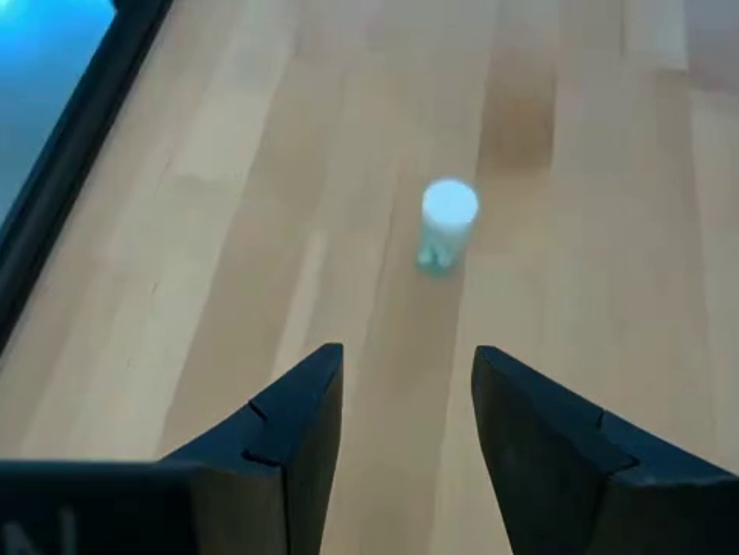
The depth of the bottle at (448, 225) is 237 millimetres.
The distance from the camera to the point at (393, 398) is 262 millimetres.
Along the camera's viewing axis, the point at (359, 475) is 247 millimetres out.
